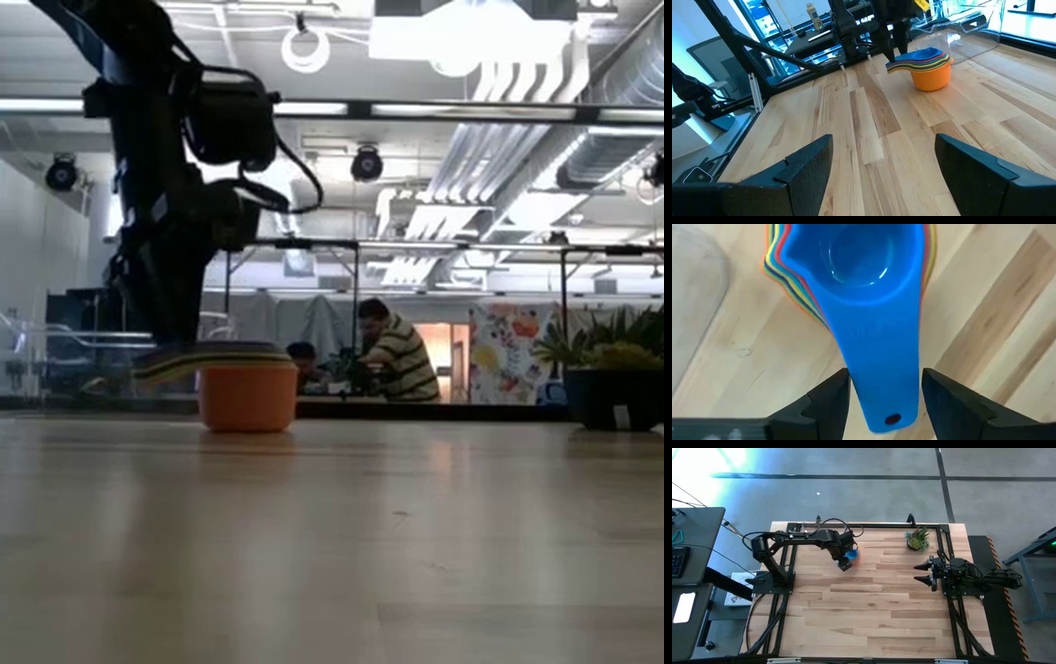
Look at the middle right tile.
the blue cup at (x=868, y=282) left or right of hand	Left
